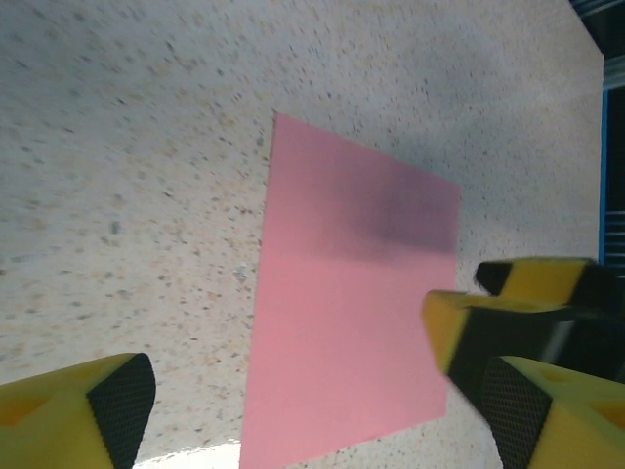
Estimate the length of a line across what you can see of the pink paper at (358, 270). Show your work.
True span: about 19.7 cm
Opposite edges: (340, 448), (371, 149)
Span in pixels = sqrt((371 - 340)^2 + (448 - 149)^2) = 301 px
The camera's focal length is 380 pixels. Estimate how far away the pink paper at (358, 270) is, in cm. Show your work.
Depth = focal length * true span / span in pixels = 380 * 19.7 / 301 = 24.9 cm
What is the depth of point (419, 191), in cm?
29.6
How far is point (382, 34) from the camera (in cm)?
27.1
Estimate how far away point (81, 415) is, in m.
0.066
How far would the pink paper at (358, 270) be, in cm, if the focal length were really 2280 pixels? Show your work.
Depth = focal length * true span / span in pixels = 2280 * 19.7 / 301 = 149.2 cm
